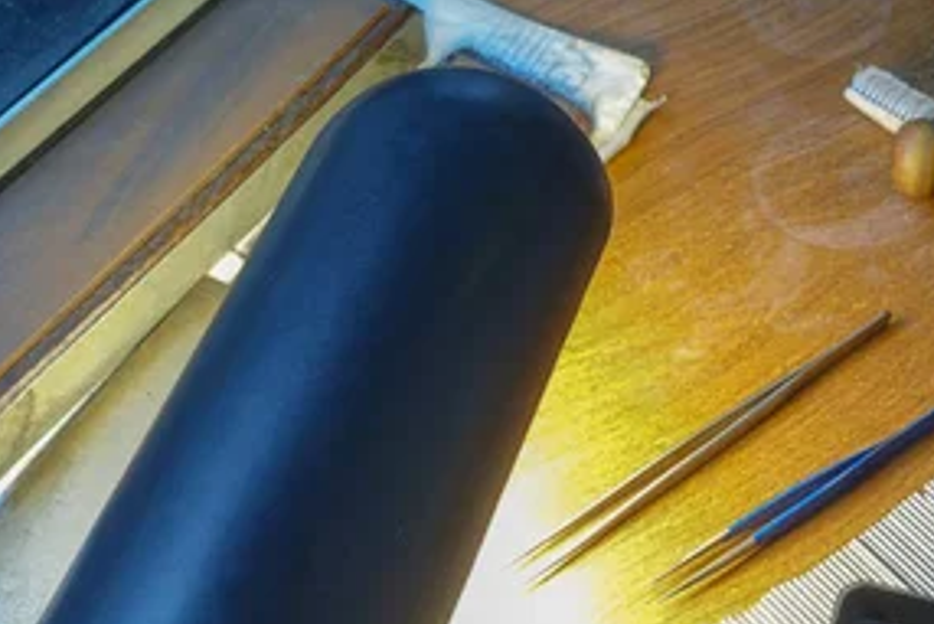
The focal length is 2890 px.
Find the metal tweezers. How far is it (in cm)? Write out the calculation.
Pixel: (684, 459)
Endpoints: (520, 566), (889, 312)
Size in pixels = √((889 − 520)² + (566 − 312)²) = 448 px
Real size ≈ 14.8 cm
Depth = focal length × real size ÷ size in pixels = 2890 × 14.8 ÷ 448 = 95.5 cm
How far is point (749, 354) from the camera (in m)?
0.989
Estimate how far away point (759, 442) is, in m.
0.969
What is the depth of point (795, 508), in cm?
94.8
